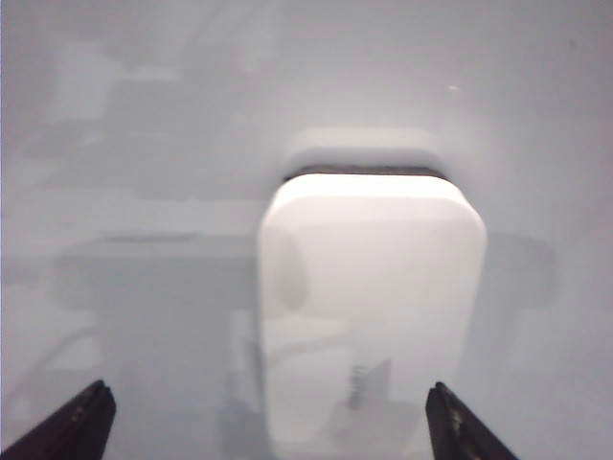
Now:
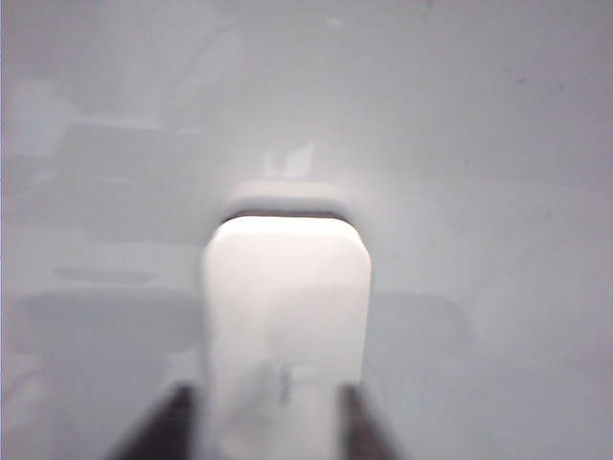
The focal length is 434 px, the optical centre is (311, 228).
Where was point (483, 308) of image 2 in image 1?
[576, 248]
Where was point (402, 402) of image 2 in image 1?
[465, 365]
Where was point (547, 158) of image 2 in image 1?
out of view
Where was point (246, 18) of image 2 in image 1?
out of view
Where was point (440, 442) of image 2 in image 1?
[512, 410]
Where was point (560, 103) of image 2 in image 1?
out of view
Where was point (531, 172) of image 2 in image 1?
out of view
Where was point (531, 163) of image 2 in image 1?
out of view
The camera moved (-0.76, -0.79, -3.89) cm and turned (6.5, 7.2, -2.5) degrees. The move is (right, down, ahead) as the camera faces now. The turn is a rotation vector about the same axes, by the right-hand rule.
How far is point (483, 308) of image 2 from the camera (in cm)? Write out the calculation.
Same point in image 1: (576, 248)
Lens distortion: small
Corrected for the turn = (576, 248) rotated by (-6.5, -7.2, 2.5) degrees = (507, 305)
Shift in x = 507 - 483 = 24 px
Pixels from centre = 507 - 311 = 196 px
Depth = (focal length * move right - pixels from centre * move ahead) / shift = (434 * (-0.76) - 196 * (-3.89)) / 24 = (-329.84 - (-762.44)) / 24 = 432.6 / 24 = 18.0 cm
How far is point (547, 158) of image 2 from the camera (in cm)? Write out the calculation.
Same point in image 1: out of view, so can't triangulate
Estimated depth ≈ 15.5 cm
